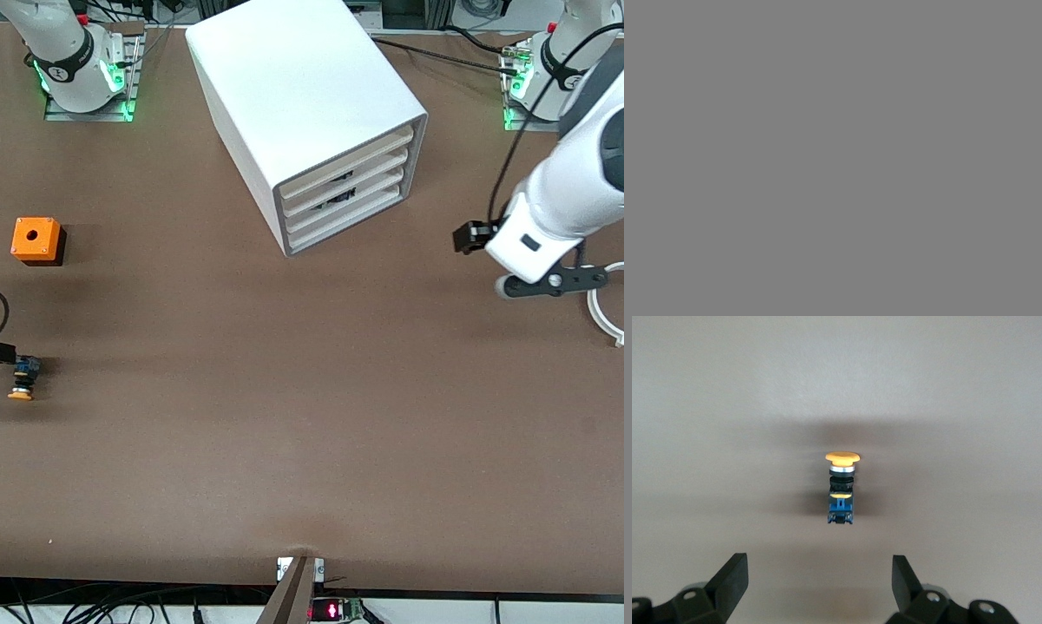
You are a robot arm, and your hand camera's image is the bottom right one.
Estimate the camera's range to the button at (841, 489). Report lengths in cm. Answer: ~27.7 centimeters.
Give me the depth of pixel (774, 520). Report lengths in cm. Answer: ~32.6 centimeters.
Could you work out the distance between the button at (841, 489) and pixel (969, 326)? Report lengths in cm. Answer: ~22.5 centimeters.
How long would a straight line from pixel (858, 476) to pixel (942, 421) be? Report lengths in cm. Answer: ~11.8 centimeters.
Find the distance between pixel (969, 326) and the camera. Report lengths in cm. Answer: ~26.5 centimeters.
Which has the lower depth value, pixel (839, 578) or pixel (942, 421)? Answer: Pixel (942, 421).
